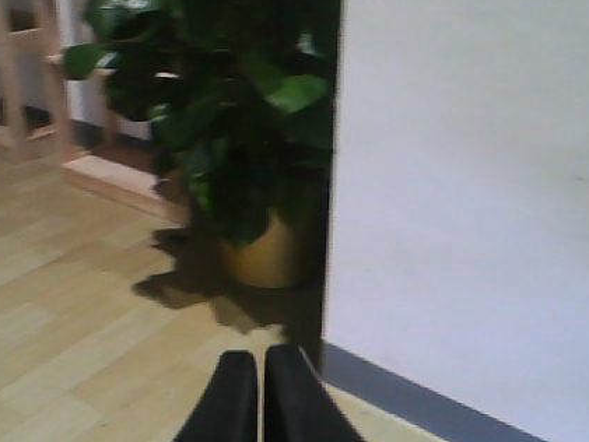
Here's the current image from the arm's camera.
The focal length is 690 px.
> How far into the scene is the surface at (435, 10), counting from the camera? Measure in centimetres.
Roughly 114.1 centimetres
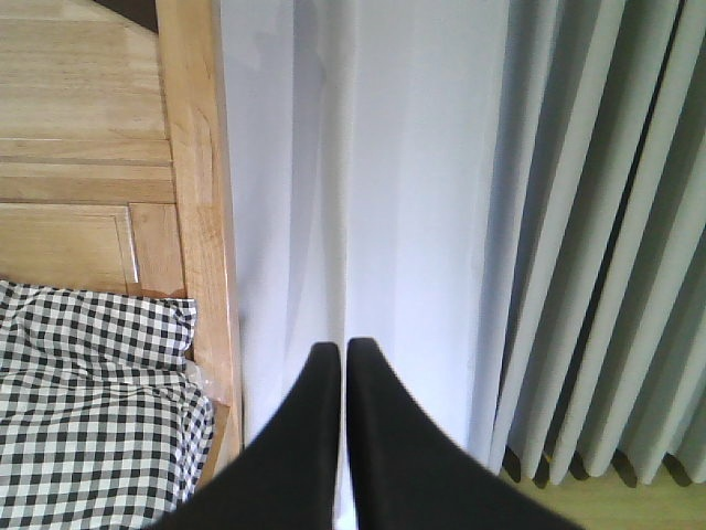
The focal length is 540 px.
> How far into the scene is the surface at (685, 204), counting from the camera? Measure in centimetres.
Roughly 95.9 centimetres
